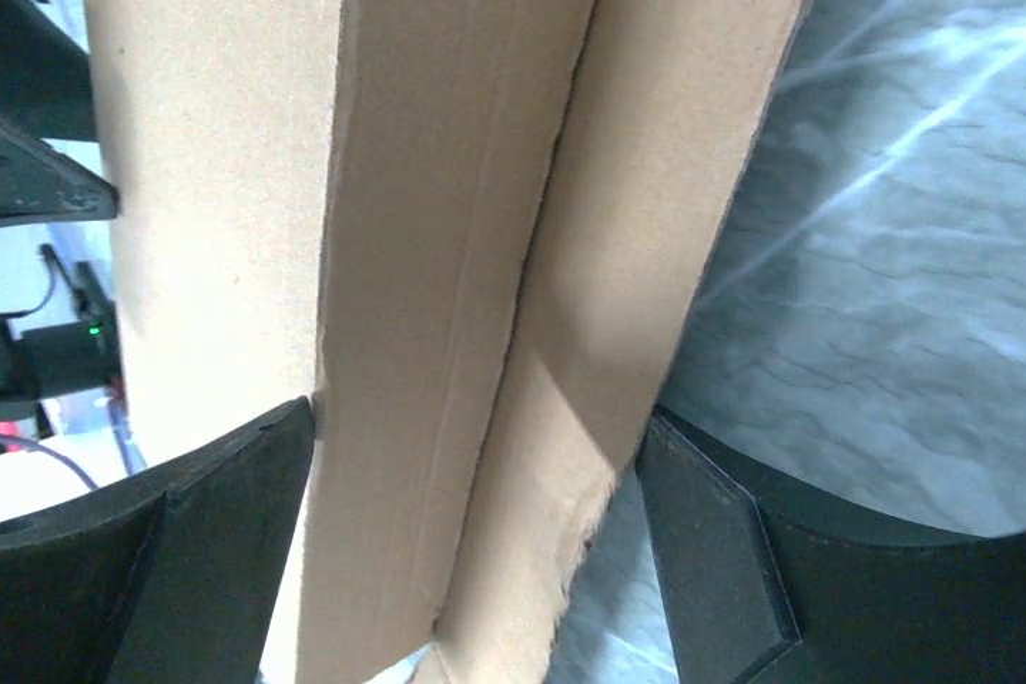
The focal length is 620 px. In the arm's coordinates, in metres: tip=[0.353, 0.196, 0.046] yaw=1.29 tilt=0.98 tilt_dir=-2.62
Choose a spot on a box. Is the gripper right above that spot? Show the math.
Box: pixel (423, 213)
Going straight down, the gripper lands at: (515, 402)
Error right in the picture: about 0.003 m
Error up in the picture: about 0.049 m
Picture right, in the arm's axes = (cos(yaw), sin(yaw)) = (cos(1.29), sin(1.29)) = (0.277, 0.961)
Picture up, in the arm's axes = (-sin(yaw), cos(yaw)) = (-0.961, 0.277)
Move = error right * picture right + error up * picture up = 0.003 * (0.277, 0.961) + 0.049 * (-0.961, 0.277) = (-0.046, 0.016) m
Goal = tip + move = (0.353, 0.196) + (-0.046, 0.016) = (0.307, 0.212) m
Length of the move = sqrt((-0.046)^2 + 0.016^2) = 0.049 m
Lined up (within 0.02 m)? 0.049 >= 0.02, so no
